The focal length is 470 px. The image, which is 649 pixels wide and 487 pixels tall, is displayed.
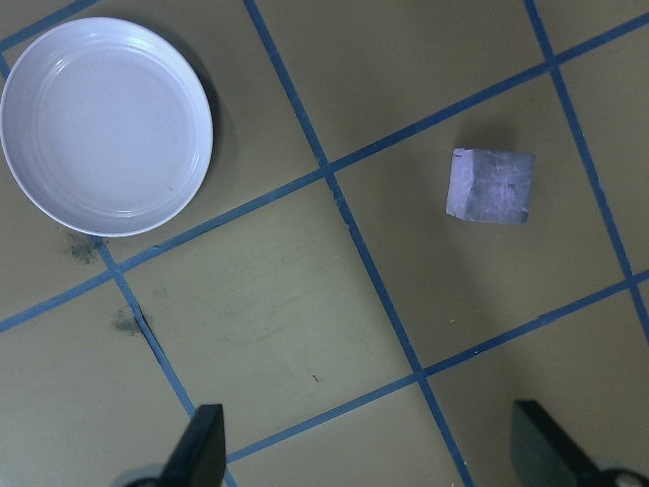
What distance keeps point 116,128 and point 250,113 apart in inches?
5.19

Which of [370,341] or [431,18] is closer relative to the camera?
[431,18]

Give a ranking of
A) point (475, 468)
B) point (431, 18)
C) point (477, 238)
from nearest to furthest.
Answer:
point (431, 18) < point (477, 238) < point (475, 468)

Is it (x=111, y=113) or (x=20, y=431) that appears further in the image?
(x=20, y=431)

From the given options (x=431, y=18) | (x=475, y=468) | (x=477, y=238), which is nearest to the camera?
(x=431, y=18)

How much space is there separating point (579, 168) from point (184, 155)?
39.3 cm

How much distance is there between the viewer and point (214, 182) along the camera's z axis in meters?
0.468

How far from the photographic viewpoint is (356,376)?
50.3 centimetres

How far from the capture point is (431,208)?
474mm

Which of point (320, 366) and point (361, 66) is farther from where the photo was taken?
point (320, 366)

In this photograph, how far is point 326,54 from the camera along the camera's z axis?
450 mm

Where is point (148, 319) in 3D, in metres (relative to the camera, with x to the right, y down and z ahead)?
(-0.190, 0.082, 0.490)

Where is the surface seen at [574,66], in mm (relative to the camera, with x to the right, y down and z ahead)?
(237, -169, 453)

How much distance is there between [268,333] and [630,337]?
0.385 meters

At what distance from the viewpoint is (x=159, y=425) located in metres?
0.510

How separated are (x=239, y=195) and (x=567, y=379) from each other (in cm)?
40.0

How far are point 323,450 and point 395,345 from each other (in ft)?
0.472

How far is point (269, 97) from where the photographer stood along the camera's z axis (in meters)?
0.456

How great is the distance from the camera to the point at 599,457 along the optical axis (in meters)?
0.519

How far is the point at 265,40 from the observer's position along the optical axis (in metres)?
0.447

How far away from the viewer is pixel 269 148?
0.463 m

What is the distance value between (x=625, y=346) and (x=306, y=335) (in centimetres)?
34.0

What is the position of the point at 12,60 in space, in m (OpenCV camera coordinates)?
(-0.306, -0.174, 0.448)
